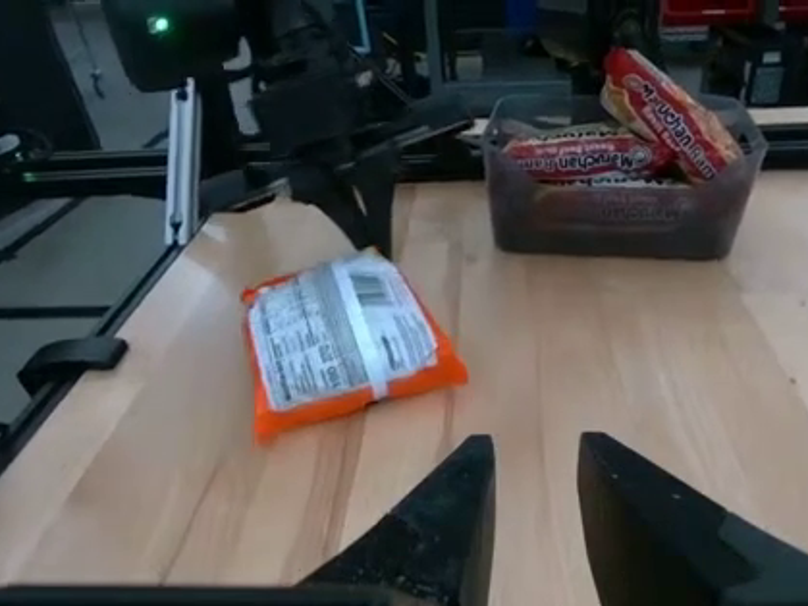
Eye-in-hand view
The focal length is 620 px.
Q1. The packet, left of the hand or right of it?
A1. left

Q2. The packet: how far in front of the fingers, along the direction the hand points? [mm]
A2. 227

